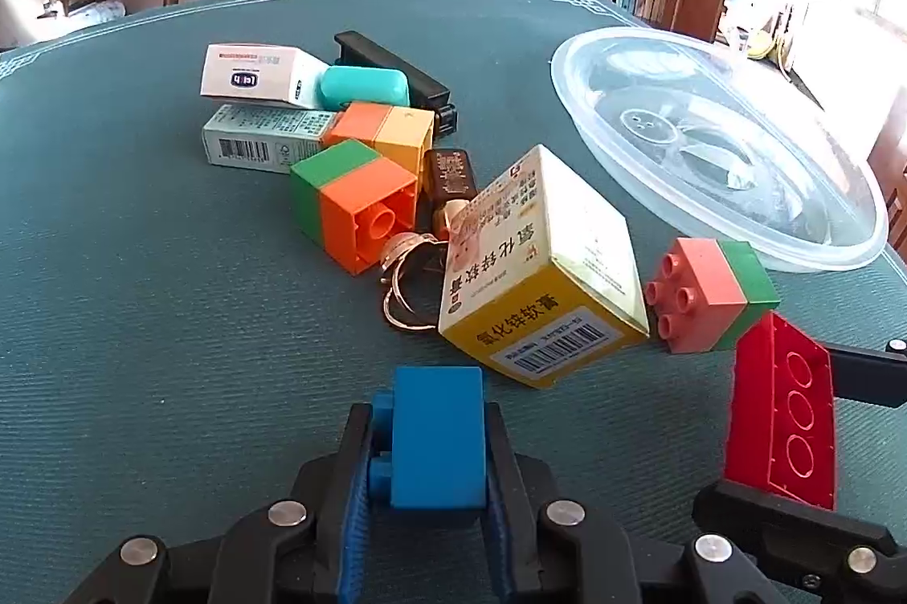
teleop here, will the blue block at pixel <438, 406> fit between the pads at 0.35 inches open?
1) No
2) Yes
1
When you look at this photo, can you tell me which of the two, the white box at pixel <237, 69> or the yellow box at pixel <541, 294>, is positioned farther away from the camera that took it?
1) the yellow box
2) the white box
2
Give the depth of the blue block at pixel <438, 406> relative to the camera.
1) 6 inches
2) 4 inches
2
